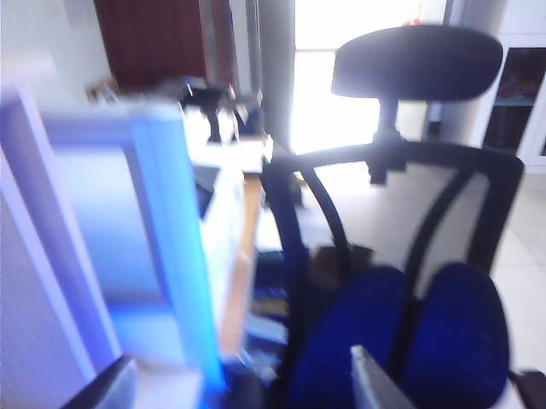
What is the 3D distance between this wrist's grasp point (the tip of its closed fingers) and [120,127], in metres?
0.398

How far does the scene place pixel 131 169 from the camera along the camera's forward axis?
0.459 meters

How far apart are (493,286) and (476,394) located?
23.7 centimetres

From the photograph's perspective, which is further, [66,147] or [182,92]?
[182,92]

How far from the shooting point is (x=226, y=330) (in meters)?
0.764

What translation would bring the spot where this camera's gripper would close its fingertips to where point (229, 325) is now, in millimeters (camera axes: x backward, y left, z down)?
(-679, 93, 203)

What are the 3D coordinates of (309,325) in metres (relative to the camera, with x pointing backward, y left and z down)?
(-0.781, -0.058, 0.241)

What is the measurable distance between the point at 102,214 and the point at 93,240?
48 millimetres

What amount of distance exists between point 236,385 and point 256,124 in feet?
3.681

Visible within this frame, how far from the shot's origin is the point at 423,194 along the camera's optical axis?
33.15 inches

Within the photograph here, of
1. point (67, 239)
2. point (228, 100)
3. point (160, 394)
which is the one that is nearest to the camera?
point (67, 239)

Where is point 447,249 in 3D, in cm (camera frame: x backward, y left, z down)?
(-81.6, -35.1, 9.2)

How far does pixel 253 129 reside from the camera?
1628mm

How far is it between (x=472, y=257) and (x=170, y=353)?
2.006 ft

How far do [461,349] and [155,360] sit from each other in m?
0.568

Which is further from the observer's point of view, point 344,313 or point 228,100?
point 228,100

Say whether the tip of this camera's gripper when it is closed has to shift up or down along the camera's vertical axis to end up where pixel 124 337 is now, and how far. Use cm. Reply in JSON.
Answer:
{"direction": "down", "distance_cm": 16.3}

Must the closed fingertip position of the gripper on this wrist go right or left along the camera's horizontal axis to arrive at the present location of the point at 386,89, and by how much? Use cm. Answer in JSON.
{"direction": "right", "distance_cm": 19.6}

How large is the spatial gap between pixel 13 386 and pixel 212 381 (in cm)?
29.4

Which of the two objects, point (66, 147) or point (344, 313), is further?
point (344, 313)

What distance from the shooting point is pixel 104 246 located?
1.706 feet

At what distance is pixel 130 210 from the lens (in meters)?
0.489

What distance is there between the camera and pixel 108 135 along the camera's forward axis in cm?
43.9

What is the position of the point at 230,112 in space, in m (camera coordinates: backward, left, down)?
(-1.324, 0.169, -0.317)

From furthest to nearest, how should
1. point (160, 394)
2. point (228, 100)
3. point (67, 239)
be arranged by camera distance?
1. point (228, 100)
2. point (160, 394)
3. point (67, 239)

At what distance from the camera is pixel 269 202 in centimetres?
78.8

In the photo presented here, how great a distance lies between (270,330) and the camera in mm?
1404
